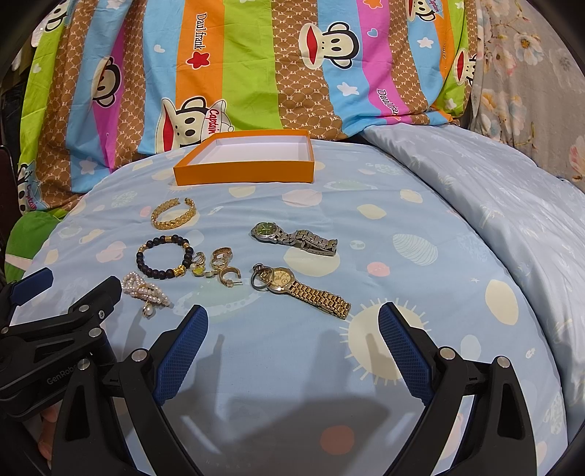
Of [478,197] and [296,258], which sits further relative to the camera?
[478,197]

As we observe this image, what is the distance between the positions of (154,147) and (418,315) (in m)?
0.657

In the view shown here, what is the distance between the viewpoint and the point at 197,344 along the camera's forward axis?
0.316 ft

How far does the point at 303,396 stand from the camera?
0.111 meters

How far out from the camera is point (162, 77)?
1.328ft

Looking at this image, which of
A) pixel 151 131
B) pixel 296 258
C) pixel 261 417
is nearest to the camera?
pixel 261 417

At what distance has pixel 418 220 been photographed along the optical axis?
24.0 cm

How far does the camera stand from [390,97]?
55.4 cm

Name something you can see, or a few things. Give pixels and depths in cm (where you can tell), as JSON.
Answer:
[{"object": "dark bead bracelet", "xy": [165, 257]}, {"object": "gold bangle", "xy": [174, 218]}, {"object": "pale blue duvet", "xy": [494, 190]}, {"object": "pearl bracelet", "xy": [144, 293]}, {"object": "gold watch", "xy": [304, 289], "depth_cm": 16.6}, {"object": "empty orange box", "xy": [246, 163], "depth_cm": 29.2}]

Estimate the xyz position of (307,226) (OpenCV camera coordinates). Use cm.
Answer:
(1.4, -2.0, 22.7)

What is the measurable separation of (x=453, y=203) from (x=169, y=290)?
0.362 m

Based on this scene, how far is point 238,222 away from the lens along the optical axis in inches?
9.17

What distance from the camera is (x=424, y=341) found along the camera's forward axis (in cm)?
7.5

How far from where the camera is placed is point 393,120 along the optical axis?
51.9 centimetres

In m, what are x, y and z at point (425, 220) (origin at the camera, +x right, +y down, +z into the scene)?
(0.160, -0.032, 0.242)

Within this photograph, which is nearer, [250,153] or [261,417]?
[261,417]

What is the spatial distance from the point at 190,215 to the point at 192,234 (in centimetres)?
3.9

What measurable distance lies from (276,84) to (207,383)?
0.641 meters
